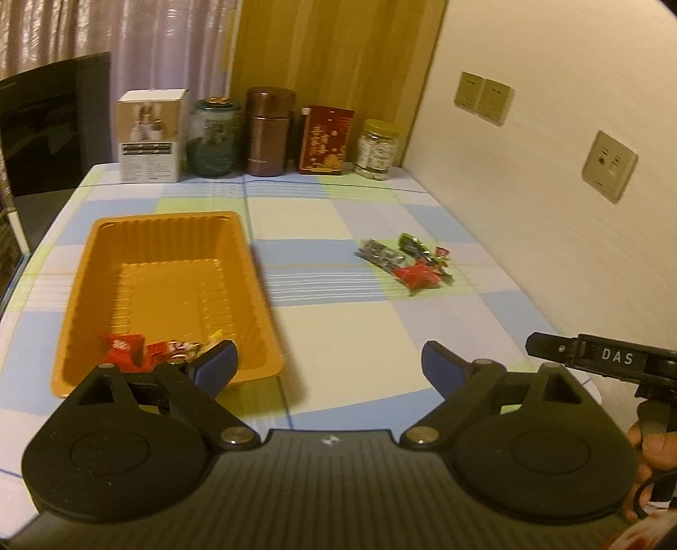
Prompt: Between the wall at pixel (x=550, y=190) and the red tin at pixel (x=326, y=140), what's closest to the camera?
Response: the wall

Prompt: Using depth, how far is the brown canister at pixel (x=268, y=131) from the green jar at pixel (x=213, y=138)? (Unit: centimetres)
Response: approx. 11.7 cm

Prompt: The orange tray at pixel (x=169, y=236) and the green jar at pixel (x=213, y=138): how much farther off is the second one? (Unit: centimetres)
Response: approx. 18.4 cm

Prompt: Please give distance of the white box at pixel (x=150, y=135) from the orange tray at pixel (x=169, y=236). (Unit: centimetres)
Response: approx. 27.3 cm

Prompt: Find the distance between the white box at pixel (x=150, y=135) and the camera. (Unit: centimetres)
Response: approx. 50.8 cm

